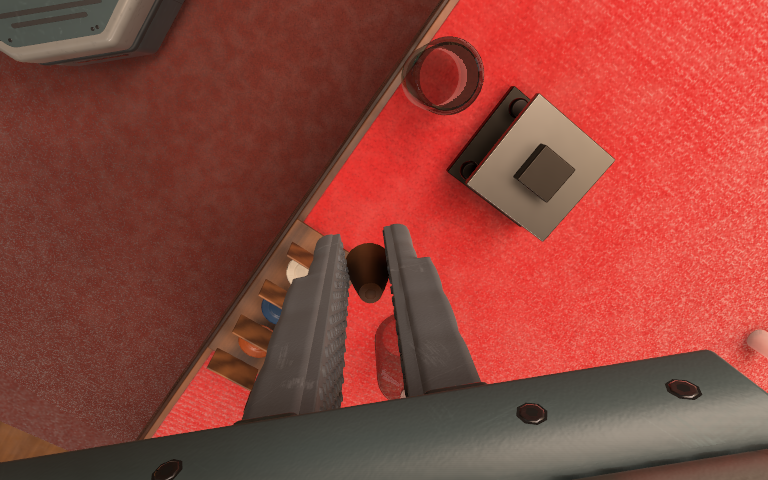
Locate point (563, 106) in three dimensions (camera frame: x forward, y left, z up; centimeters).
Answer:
(59.8, -24.6, 18.3)

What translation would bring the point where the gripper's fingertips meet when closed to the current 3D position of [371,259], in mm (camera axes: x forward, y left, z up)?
(-6, -3, -3)

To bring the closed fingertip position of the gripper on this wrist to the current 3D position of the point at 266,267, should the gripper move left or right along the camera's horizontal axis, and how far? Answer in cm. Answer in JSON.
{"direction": "left", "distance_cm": 16.6}

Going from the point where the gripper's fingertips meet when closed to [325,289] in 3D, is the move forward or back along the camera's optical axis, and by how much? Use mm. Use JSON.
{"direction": "back", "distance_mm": 59}

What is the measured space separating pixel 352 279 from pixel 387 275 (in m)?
0.016

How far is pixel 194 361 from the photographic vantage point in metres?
0.723

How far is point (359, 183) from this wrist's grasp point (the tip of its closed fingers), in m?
0.420

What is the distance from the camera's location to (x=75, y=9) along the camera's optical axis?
95.8cm

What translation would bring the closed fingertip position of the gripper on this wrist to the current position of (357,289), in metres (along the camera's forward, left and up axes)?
(-0.016, 0.003, -0.016)

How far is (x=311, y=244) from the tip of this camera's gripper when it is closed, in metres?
0.442

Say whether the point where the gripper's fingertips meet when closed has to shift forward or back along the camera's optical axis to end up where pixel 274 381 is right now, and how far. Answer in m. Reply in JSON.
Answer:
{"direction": "back", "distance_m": 0.104}

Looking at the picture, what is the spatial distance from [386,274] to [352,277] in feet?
0.052

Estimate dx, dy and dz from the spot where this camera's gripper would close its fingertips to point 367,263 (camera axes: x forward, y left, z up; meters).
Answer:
(-0.009, -0.001, -0.005)

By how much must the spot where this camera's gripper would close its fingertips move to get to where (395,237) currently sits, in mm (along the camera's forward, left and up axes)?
(-23, -14, 7)

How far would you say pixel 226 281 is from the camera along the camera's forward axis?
147.8 cm

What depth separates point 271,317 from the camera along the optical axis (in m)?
0.667

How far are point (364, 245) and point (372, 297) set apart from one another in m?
0.032

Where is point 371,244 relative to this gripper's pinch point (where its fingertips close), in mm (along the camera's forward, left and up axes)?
(5, -3, 4)

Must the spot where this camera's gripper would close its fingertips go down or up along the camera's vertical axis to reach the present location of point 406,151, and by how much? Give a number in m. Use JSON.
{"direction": "up", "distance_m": 0.129}

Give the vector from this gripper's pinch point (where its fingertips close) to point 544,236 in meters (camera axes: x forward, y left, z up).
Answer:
(0.345, -0.212, 0.011)
